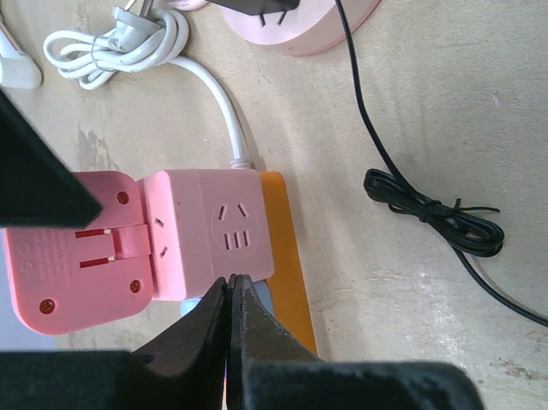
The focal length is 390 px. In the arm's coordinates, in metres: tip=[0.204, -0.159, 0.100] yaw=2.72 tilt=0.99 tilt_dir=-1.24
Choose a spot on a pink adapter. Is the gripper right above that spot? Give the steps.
Pink adapter: at (176, 234)
Spot straight below the gripper: (357, 244)
Gap right in the image ≈ -0.037 m
Gap up in the image ≈ 0.013 m
Image right, in the arm's axes = (cos(yaw), sin(yaw)) = (cos(2.72), sin(2.72)) = (-0.912, 0.409)
Image up, in the arm's axes = (-sin(yaw), cos(yaw)) = (-0.409, -0.912)
Move = gap right * image right + gap up * image up = -0.037 * (-0.912, 0.409) + 0.013 * (-0.409, -0.912) = (0.028, -0.027) m
New position = tip + move = (0.204, -0.159) + (0.028, -0.027) = (0.232, -0.186) m
Distance to move = sqrt(0.028^2 + (-0.027)^2) = 0.039 m
Lined up (within 0.02 m)? 0.039 >= 0.02, so no
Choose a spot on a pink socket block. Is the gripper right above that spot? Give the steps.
Pink socket block: at (205, 202)
Spot straight below the gripper: (357, 244)
Gap right in the image ≈ -0.038 m
Gap up in the image ≈ 0.026 m
Image right, in the arm's axes = (cos(yaw), sin(yaw)) = (cos(2.72), sin(2.72)) = (-0.912, 0.409)
Image up, in the arm's axes = (-sin(yaw), cos(yaw)) = (-0.409, -0.912)
Move = gap right * image right + gap up * image up = -0.038 * (-0.912, 0.409) + 0.026 * (-0.409, -0.912) = (0.024, -0.039) m
New position = tip + move = (0.204, -0.159) + (0.024, -0.039) = (0.228, -0.198) m
Distance to move = sqrt(0.024^2 + (-0.039)^2) = 0.046 m
Lined up (within 0.02 m)? 0.046 >= 0.02, so no
